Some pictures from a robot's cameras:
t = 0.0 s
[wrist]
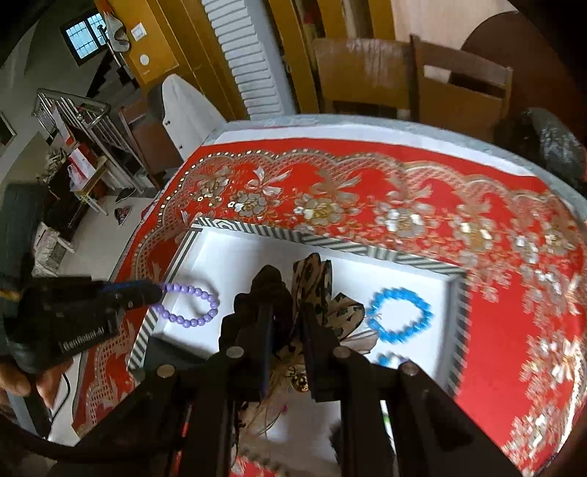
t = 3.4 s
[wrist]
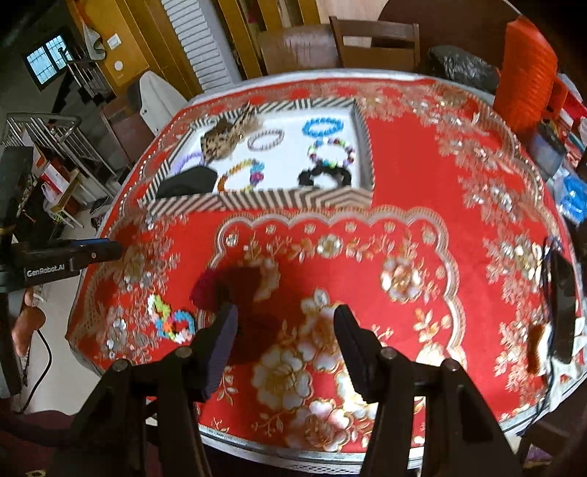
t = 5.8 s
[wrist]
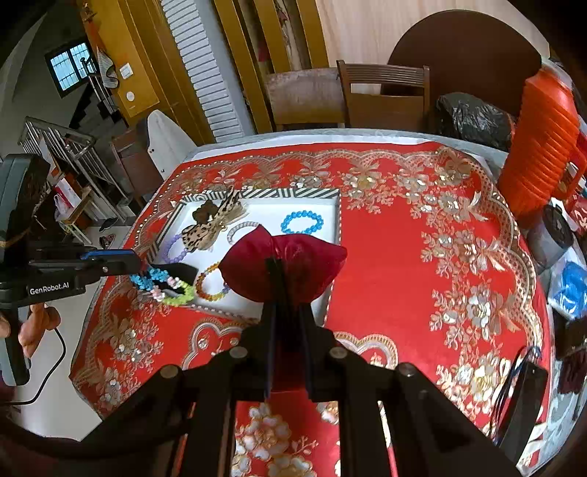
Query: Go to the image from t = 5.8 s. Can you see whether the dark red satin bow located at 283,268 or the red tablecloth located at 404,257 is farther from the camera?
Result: Checking the dark red satin bow located at 283,268 against the red tablecloth located at 404,257, the farther from the camera turns out to be the red tablecloth.
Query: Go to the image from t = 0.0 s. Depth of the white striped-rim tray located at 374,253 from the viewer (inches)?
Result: As far as I can tell, the white striped-rim tray located at 374,253 is 8.4 in from the camera.
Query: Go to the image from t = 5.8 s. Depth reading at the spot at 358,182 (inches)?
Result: The camera is separated from the spot at 358,182 by 16.2 in.
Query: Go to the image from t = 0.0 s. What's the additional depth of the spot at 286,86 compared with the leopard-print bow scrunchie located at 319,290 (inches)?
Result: From the viewpoint, the spot at 286,86 is farther than the leopard-print bow scrunchie located at 319,290 by approximately 30.4 in.
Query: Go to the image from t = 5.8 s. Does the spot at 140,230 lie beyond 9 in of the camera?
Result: yes
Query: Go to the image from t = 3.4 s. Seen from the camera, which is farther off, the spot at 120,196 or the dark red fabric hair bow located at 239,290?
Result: Out of the spot at 120,196 and the dark red fabric hair bow located at 239,290, the one further from the camera is the spot at 120,196.
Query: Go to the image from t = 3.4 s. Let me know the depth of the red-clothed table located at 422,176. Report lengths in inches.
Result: The red-clothed table located at 422,176 sits 10.0 in from the camera.
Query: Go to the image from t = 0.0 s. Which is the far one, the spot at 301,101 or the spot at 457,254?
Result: Of the spot at 301,101 and the spot at 457,254, the one farther from the camera is the spot at 301,101.
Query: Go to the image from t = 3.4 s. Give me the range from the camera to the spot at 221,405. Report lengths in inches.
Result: The depth of the spot at 221,405 is 7.0 in.
